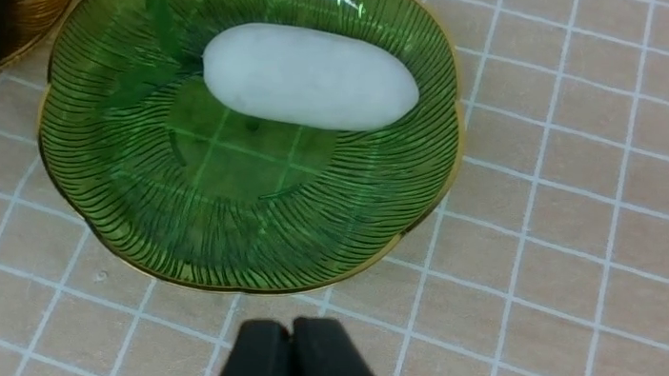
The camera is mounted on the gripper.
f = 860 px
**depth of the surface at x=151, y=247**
Approximately 18.7 inches.

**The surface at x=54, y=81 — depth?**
Approximately 19.5 inches.

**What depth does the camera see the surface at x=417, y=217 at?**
Approximately 18.4 inches.

